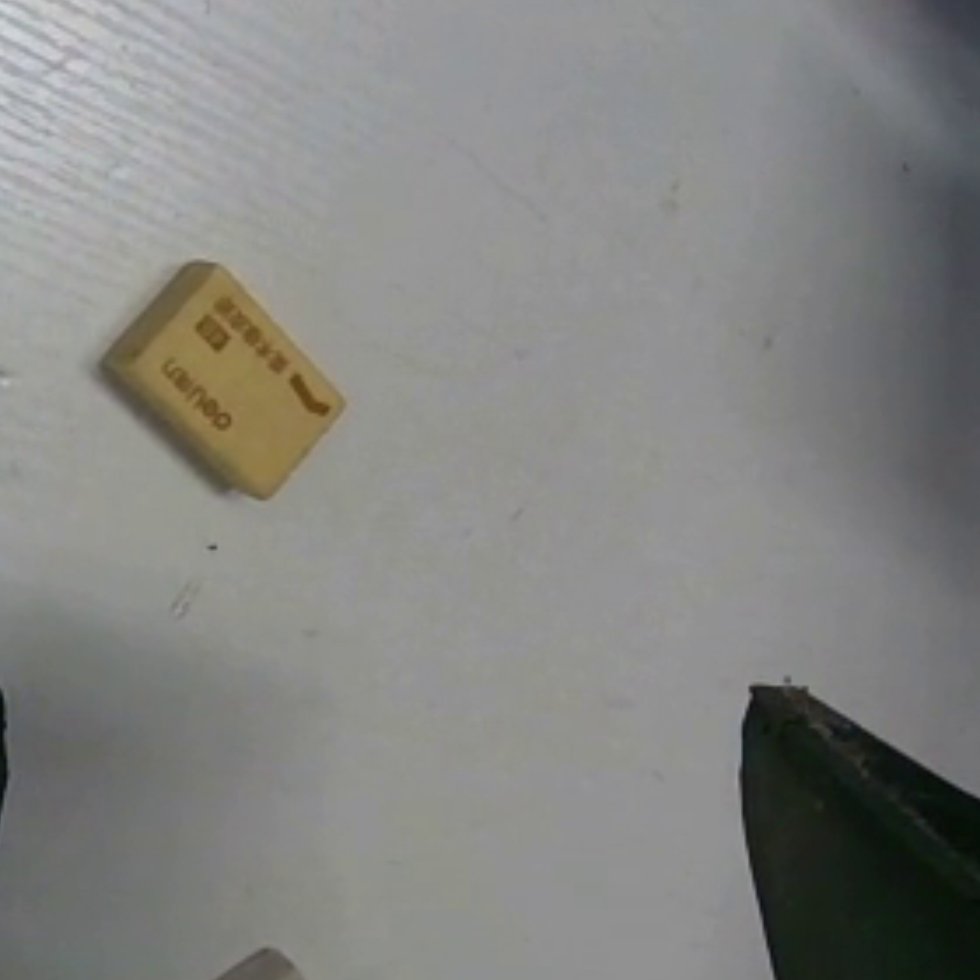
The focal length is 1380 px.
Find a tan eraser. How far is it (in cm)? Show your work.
Location: (204, 355)
Edges: (150, 304), (303, 457)
Size in pixels = sqrt((303 - 150)**2 + (457 - 304)**2) = 216 px
True size ~ 3.4 cm
Depth = focal length * true size / size in pixels = 1380 * 3.4 / 216 = 21.7 cm
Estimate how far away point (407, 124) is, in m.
0.233
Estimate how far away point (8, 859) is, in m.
0.224
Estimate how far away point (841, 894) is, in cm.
11.2
